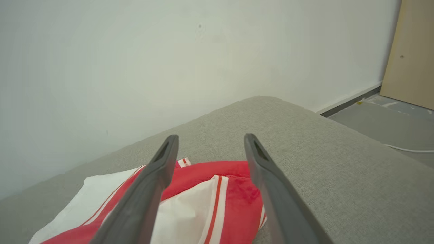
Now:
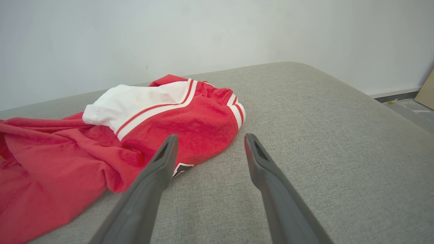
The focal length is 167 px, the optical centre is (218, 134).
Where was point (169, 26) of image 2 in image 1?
[120, 89]
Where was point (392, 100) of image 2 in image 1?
[360, 99]
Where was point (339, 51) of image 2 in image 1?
[298, 72]
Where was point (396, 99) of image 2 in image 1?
[363, 98]
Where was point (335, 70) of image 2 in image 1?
[299, 89]
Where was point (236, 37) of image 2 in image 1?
[194, 84]
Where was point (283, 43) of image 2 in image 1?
[242, 78]
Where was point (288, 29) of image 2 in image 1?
[243, 64]
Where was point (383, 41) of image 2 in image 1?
[335, 52]
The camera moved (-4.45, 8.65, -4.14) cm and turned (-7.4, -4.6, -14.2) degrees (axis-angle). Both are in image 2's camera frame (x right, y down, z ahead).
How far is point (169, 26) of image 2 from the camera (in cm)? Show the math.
Same point in image 1: (120, 89)
Lens distortion: small
Without the rotation = (120, 89) rotated by (7.4, 4.6, 14.2) degrees = (149, 46)
Shift in x = 149 - 169 = -20 px
Pixels from centre = 149 - 218 = -69 px
Depth = (focal length * move right - pixels from centre * move ahead) / shift = (167 * (-4.45) - (-69) * (-4.14)) / (-20) = (-743.15 - 285.66) / (-20) = -1028.81 / (-20) = 51.4 cm
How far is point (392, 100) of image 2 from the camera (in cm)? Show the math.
Same point in image 1: (360, 99)
Lens distortion: too large to triangulate
Depth by eye ≈ 82.4 cm
